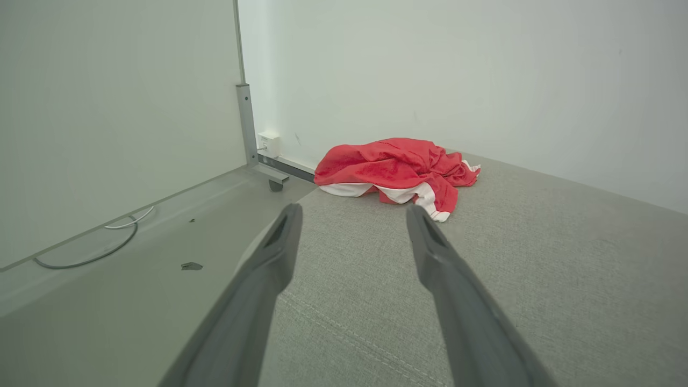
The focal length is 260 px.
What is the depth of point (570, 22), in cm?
51.7
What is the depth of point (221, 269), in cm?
69.5
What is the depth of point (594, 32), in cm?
50.3
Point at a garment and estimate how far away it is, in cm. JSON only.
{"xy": [395, 170], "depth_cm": 37.0}
